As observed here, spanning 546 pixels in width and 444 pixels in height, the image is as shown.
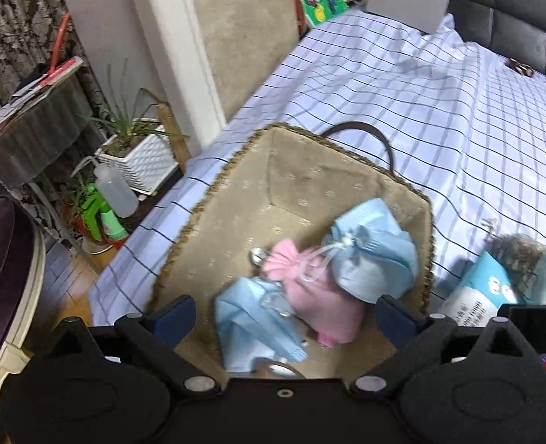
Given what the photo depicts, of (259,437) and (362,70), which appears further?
(362,70)

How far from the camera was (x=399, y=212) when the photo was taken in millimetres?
272

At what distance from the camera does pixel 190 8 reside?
365 millimetres

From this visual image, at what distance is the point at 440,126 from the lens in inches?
14.44

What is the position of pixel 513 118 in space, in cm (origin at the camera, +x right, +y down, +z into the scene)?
(47.3, -21.2, 40.5)

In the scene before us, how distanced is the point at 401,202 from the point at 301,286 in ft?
0.42

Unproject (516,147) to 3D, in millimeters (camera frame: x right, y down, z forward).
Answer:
(422, -136, 364)

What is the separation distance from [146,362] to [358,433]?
0.06 meters

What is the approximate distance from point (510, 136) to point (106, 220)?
0.95 m

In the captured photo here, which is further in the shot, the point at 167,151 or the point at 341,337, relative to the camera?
the point at 167,151

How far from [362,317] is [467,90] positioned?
1.437 feet

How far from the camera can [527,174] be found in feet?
1.09

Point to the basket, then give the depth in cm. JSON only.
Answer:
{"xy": [222, 195], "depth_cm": 22.5}

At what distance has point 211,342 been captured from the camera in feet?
0.74

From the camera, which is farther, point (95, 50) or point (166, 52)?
point (95, 50)

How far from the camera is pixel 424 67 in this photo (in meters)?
0.47

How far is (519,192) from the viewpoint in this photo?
1.053ft

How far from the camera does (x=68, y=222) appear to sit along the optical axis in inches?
29.26
